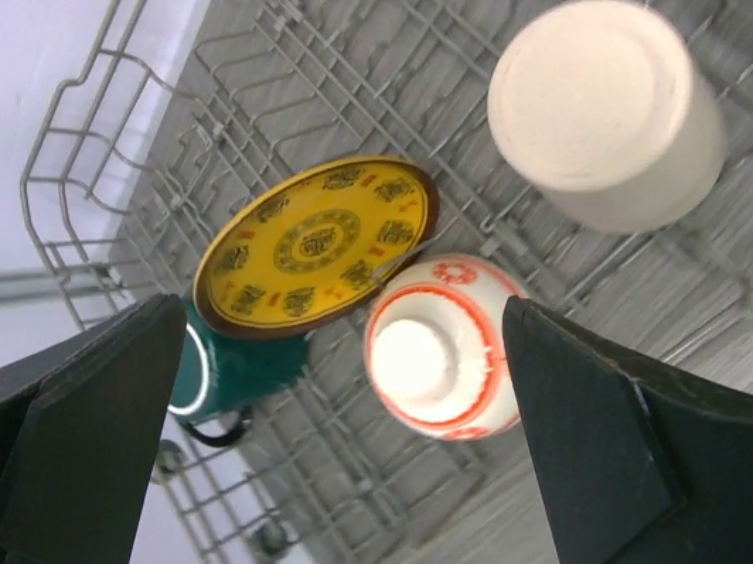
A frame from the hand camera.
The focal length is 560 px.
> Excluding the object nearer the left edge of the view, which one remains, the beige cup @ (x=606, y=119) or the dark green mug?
the beige cup
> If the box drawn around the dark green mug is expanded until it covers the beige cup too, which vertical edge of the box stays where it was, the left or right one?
left
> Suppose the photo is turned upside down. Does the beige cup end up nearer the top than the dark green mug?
no
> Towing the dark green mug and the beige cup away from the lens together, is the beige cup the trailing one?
yes
